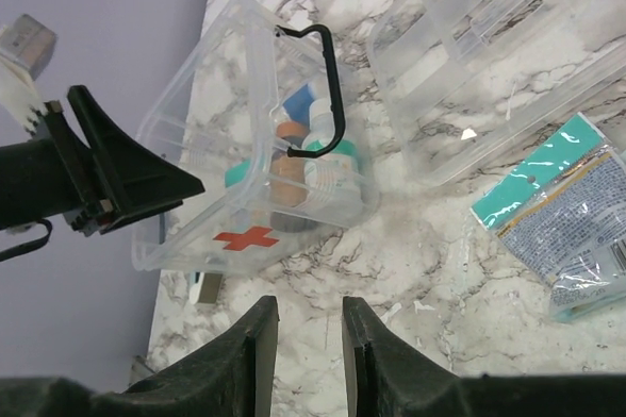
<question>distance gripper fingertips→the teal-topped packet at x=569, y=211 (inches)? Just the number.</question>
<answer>5.9</answer>
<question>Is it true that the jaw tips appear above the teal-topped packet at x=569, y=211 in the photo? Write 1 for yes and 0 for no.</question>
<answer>0</answer>
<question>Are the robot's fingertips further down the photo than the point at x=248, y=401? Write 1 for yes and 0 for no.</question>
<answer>0</answer>
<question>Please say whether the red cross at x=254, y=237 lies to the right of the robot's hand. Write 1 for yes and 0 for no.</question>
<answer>0</answer>
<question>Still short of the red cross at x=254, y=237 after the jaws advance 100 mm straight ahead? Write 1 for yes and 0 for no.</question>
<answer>1</answer>
